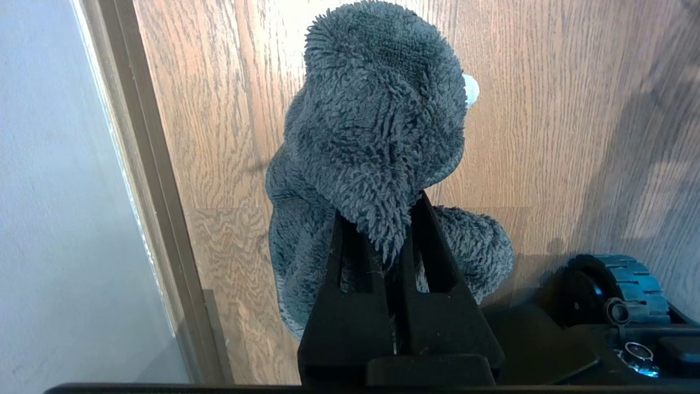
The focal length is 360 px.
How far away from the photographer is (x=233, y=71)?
45.3 cm

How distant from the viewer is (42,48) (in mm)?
327

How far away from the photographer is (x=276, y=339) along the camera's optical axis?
2.169 feet

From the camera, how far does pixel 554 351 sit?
386 mm

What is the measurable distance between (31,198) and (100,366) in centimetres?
21.7

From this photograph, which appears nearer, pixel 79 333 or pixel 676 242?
pixel 79 333

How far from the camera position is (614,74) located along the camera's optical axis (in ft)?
1.46

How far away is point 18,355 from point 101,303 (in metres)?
0.10

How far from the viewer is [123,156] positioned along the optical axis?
42.7 centimetres

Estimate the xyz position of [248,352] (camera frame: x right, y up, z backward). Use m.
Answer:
(-0.198, -0.287, -0.682)

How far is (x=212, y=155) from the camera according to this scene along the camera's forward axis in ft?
1.65

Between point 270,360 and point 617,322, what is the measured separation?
56.7 cm

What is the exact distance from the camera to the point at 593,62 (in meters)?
0.44

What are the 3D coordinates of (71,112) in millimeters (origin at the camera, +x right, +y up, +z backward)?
(-284, 91, -361)

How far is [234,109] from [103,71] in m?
0.15

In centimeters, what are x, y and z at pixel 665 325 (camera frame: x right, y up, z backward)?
(34.8, -13.7, -39.7)

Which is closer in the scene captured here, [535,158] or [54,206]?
[54,206]

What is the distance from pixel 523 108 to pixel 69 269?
0.56 m

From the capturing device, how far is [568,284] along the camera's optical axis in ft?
1.77

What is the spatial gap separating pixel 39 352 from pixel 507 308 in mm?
615
